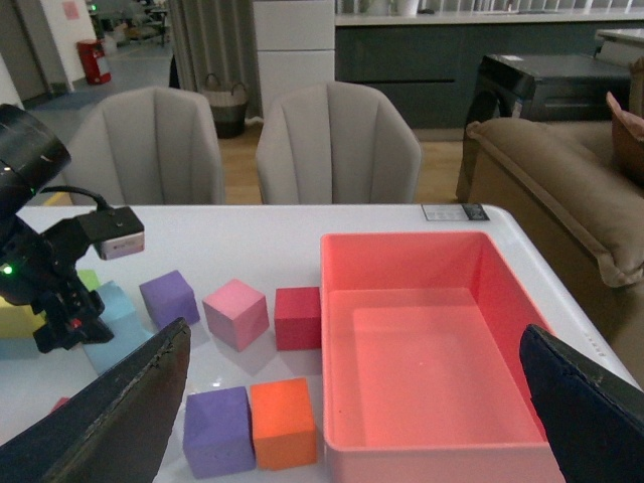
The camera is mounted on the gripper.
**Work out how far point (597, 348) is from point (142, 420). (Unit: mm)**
My estimate is 634mm.

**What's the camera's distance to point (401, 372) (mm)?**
Approximately 506mm.

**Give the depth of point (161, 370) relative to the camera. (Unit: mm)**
Point (161, 370) sits about 83mm away.

